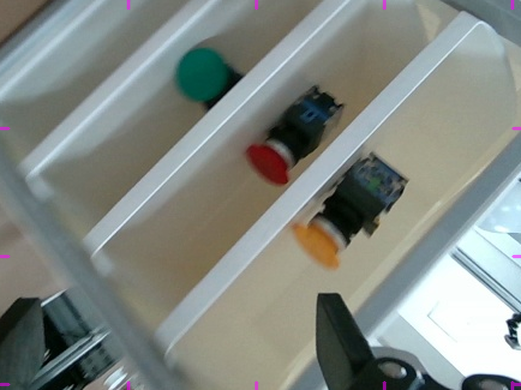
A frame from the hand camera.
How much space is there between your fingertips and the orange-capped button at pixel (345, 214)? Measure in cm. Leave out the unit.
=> 18.3
